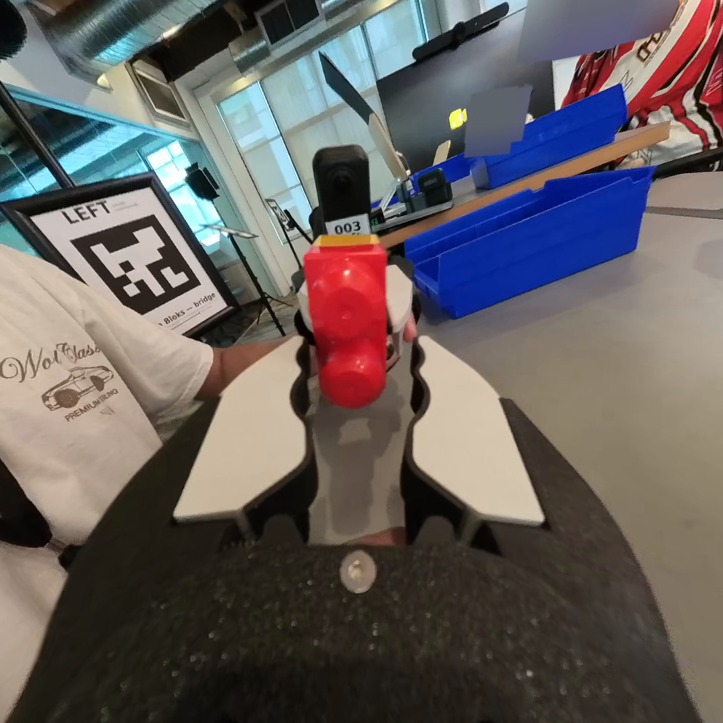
> How far from the camera would you say pixel (x=199, y=88) is?
[A] 4014 millimetres [B] 2342 millimetres [C] 6878 millimetres
A
> From the camera, how far is pixel (x=59, y=234)?
[A] 242 millimetres [B] 492 millimetres [C] 1001 millimetres [D] 119 millimetres
B
> Checking: how far is pixel (x=497, y=374) from my camera right now?
[A] 312 millimetres [B] 1217 millimetres [C] 616 millimetres
A
> the depth at pixel (x=462, y=0)?
[A] 8833 millimetres [B] 5581 millimetres [C] 13979 millimetres [D] 3527 millimetres
D
